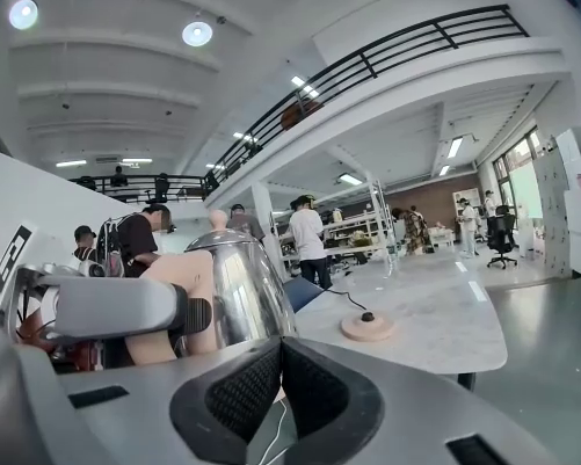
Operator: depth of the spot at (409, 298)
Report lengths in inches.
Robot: 21.4 inches
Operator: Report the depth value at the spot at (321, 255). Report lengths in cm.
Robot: 204.9 centimetres
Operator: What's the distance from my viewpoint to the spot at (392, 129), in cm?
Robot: 268.4 centimetres
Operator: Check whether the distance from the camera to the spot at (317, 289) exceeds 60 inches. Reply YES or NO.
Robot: NO
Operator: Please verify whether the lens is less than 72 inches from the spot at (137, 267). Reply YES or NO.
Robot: YES
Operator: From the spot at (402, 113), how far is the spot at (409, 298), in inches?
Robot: 95.7 inches
